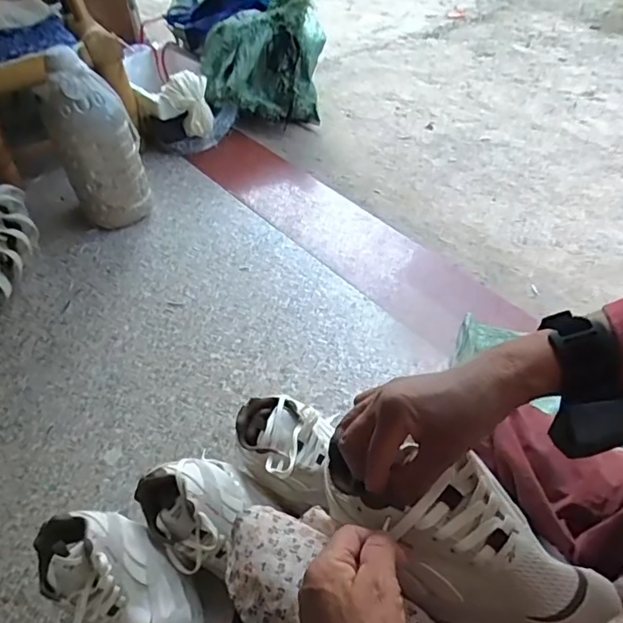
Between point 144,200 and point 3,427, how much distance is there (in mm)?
708

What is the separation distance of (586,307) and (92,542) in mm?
1134

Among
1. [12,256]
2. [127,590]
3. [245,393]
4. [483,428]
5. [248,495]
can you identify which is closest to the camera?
[483,428]

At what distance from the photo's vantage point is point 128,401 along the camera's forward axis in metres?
1.025

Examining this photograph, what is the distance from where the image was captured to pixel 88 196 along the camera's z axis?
134.7 centimetres

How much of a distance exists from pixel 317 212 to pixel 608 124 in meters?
1.254

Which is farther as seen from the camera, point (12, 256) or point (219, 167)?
point (219, 167)

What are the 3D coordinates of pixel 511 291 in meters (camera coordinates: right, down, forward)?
(0.449, -0.041, 1.238)

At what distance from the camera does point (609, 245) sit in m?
1.427

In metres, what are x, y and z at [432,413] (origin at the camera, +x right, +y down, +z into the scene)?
(0.081, 0.070, 0.360)

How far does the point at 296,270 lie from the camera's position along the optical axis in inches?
50.19

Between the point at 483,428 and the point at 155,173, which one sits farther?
the point at 155,173

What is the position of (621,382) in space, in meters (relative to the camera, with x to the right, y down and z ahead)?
(0.207, 0.049, 0.366)

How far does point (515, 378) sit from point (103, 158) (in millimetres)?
1227

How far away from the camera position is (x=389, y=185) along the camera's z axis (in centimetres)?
156.4

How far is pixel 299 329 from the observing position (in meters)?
1.146

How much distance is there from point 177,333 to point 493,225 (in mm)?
878

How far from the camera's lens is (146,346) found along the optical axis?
44.40 inches

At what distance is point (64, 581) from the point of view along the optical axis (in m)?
0.646

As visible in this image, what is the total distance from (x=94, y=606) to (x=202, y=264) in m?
0.826

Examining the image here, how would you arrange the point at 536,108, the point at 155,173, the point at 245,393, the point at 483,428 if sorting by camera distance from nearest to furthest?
the point at 483,428, the point at 245,393, the point at 155,173, the point at 536,108

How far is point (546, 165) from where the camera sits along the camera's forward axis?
1.749 metres
